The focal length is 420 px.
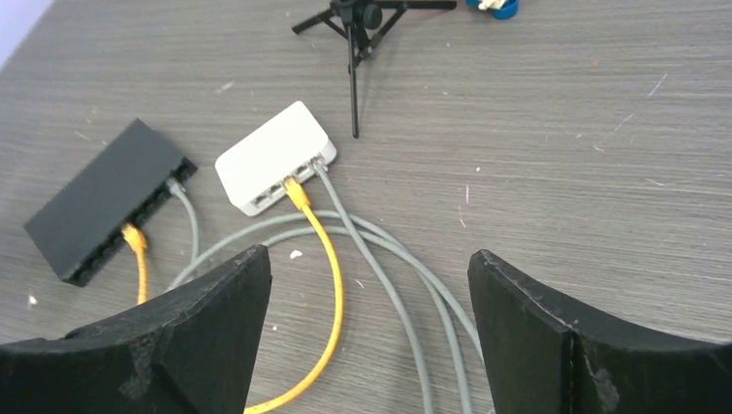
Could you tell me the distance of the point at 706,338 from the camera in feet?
0.84

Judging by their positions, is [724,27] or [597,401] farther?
[724,27]

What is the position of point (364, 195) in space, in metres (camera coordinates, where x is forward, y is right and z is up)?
(0.370, -0.001, 0.010)

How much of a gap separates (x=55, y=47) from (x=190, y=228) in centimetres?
44.4

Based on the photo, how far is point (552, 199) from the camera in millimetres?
324

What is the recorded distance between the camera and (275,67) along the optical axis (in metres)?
0.48

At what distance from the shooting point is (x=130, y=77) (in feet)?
1.78

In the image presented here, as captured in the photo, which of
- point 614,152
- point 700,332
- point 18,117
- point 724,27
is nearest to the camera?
point 700,332

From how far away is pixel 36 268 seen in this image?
17.03 inches

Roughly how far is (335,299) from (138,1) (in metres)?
0.58

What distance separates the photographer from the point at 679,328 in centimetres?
26.3

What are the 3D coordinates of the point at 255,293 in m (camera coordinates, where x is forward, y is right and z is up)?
(0.132, -0.035, -0.027)

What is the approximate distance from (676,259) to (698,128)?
11.4 centimetres

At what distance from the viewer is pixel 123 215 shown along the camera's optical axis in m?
0.40

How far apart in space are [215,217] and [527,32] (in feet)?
1.15

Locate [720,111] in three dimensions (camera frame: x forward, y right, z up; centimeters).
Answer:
(31.9, 28.0, 7.6)

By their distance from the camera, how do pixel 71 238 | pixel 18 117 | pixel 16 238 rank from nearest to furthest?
pixel 71 238 < pixel 16 238 < pixel 18 117

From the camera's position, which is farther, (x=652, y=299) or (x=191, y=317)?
(x=652, y=299)

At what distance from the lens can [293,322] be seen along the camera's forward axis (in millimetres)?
334

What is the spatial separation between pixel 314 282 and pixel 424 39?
0.901 ft

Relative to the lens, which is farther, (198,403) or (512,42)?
(512,42)

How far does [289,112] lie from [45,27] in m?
0.53

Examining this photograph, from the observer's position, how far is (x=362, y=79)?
1.421 feet
